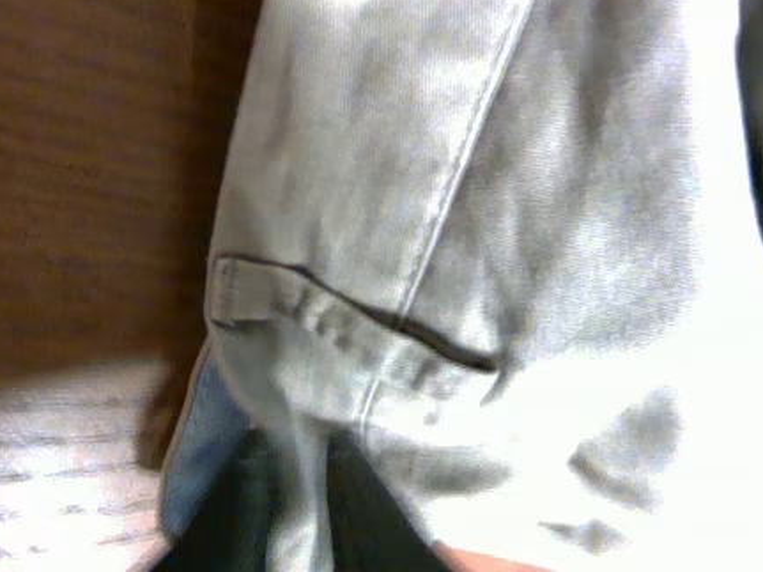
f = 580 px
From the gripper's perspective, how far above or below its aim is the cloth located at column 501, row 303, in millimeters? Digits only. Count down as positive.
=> -20
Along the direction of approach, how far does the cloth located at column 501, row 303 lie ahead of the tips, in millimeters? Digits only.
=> 16
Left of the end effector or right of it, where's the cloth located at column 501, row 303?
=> right
